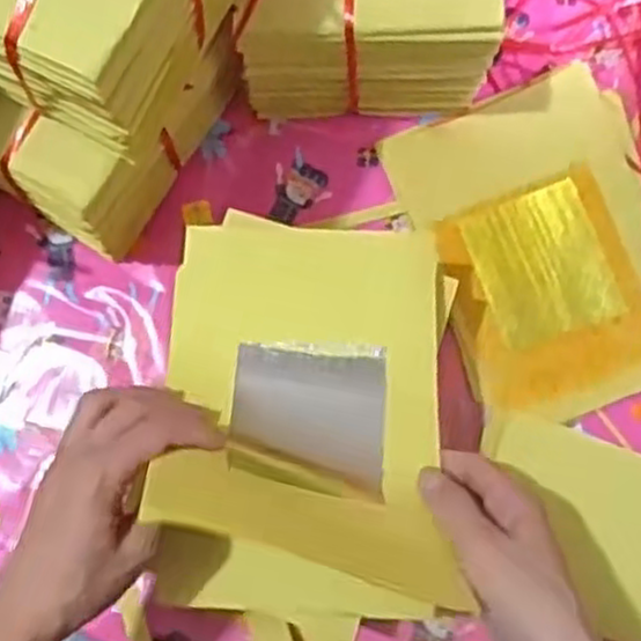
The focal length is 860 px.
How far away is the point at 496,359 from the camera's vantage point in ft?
1.99

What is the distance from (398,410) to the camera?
50.8 cm

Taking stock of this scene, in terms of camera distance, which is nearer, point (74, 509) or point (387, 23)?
point (74, 509)

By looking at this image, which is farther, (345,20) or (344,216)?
(344,216)

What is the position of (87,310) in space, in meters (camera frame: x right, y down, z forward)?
(-0.169, -0.007, 0.618)

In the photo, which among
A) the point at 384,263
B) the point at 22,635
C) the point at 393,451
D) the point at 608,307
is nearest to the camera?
the point at 22,635

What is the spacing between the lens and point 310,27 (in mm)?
505

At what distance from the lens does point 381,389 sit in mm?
515

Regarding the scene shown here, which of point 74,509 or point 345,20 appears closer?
point 74,509

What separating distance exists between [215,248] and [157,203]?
96 mm

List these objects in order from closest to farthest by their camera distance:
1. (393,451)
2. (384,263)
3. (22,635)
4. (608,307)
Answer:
1. (22,635)
2. (393,451)
3. (384,263)
4. (608,307)

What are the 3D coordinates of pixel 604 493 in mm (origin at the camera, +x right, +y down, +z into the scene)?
(178, 108, 550)

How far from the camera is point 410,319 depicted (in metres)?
0.53

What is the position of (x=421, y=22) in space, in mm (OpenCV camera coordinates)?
(60, -178, 504)

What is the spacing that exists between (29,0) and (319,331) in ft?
0.85

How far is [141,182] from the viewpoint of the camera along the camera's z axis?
56.0 centimetres

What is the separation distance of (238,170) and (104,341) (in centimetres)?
15.9

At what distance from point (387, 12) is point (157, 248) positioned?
0.789ft

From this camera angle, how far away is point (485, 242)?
61.7 centimetres

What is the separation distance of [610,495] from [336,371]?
190 mm

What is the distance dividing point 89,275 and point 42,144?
136 mm

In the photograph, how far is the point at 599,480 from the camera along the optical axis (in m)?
0.55

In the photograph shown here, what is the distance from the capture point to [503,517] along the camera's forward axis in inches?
17.97
